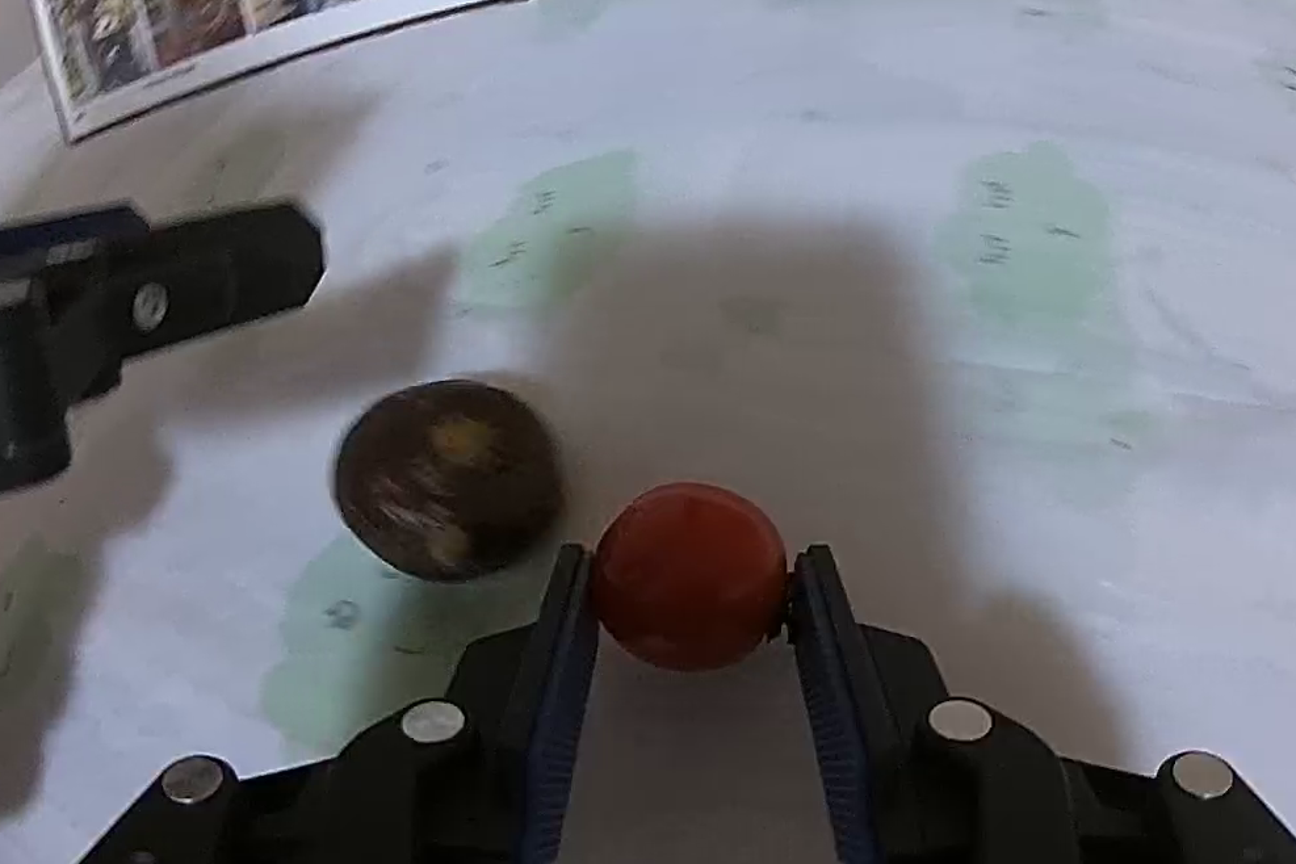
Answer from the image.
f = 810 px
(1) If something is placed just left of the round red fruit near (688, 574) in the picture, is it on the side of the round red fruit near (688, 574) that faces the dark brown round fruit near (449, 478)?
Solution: yes
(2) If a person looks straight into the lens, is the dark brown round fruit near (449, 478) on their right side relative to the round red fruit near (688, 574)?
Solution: yes
